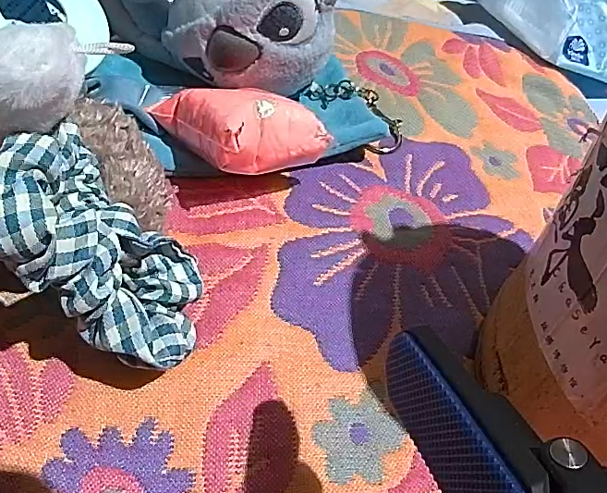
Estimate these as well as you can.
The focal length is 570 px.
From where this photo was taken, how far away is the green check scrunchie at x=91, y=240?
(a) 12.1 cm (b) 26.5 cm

a

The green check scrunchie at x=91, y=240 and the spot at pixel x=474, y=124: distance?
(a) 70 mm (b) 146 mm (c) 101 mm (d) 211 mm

d

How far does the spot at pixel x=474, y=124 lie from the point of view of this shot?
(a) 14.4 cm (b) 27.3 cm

b

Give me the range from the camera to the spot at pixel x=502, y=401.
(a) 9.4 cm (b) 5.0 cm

a

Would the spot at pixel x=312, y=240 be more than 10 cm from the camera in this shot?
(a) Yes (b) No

a

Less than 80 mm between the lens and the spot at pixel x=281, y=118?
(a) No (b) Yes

a

